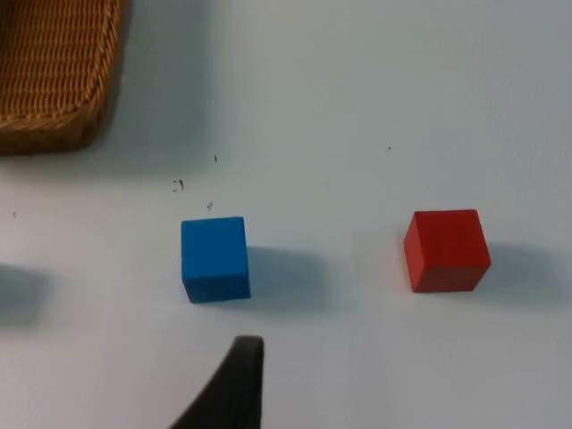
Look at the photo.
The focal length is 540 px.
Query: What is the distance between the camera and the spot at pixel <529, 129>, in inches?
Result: 21.3 inches
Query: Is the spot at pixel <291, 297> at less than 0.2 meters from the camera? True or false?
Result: false
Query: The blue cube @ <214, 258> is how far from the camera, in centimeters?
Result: 41.0 centimeters
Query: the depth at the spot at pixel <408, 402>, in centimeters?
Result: 40.4 centimeters
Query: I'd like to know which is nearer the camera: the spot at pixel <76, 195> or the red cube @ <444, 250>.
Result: the red cube @ <444, 250>
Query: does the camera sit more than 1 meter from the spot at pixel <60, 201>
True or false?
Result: false
